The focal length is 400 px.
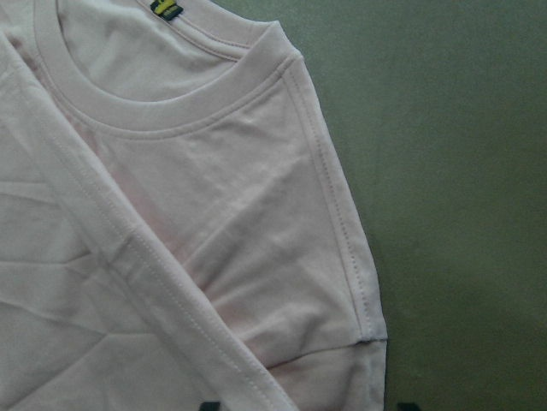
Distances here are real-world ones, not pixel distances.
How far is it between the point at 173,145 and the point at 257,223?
61 mm

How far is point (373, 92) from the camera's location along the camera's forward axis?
18.5cm

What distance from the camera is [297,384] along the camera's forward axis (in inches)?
6.55

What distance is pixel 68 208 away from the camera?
0.204m

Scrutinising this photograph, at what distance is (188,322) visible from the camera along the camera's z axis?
178 mm

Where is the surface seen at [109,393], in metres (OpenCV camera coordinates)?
(-0.076, 0.087, 0.183)

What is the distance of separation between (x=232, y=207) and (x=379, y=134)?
7.6 centimetres

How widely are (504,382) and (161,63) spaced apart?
21.6 cm

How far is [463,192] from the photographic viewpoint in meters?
0.168

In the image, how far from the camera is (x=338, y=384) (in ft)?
0.533

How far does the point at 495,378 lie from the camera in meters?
0.152

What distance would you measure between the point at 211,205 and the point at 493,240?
0.408 ft

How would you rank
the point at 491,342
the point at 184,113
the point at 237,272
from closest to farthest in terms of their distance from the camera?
the point at 491,342 < the point at 237,272 < the point at 184,113

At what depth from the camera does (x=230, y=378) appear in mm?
171

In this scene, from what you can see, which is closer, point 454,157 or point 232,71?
point 454,157

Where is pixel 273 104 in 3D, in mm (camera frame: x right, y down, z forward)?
(0, -49, 193)

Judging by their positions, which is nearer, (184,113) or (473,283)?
(473,283)

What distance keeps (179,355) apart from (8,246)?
0.114 metres

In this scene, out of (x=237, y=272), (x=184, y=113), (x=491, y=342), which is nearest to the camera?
(x=491, y=342)

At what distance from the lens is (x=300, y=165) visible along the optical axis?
185mm

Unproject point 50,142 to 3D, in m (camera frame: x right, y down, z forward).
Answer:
(-0.120, -0.033, 0.212)

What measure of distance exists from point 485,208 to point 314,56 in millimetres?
105

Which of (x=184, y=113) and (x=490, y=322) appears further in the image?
(x=184, y=113)
